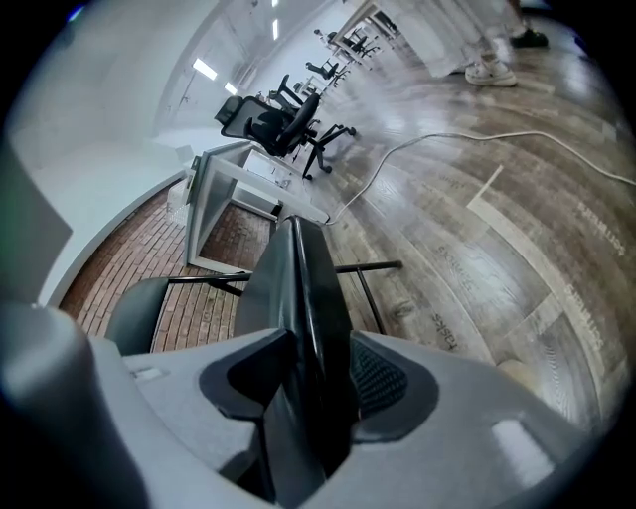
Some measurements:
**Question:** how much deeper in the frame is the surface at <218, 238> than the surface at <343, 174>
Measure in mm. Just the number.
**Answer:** 273

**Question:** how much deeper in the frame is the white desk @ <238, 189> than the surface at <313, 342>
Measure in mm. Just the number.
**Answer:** 1599

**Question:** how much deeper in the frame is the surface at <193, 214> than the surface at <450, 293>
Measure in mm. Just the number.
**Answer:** 335

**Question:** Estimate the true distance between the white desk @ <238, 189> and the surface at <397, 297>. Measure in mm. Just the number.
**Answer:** 2059

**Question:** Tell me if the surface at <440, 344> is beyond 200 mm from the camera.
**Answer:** yes

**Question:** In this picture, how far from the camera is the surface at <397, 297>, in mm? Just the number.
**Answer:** 437

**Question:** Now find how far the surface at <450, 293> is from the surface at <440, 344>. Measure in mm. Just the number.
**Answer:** 135

